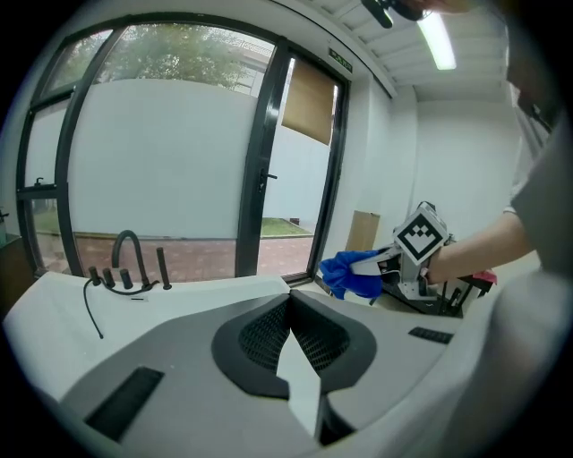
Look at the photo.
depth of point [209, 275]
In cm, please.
118.3
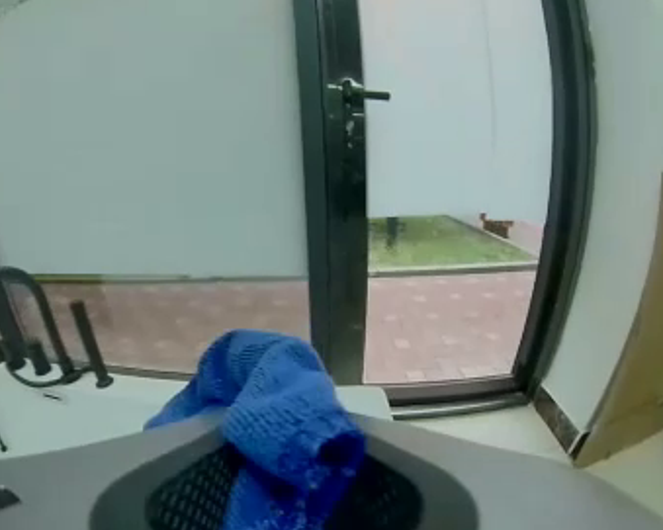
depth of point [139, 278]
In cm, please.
95.6
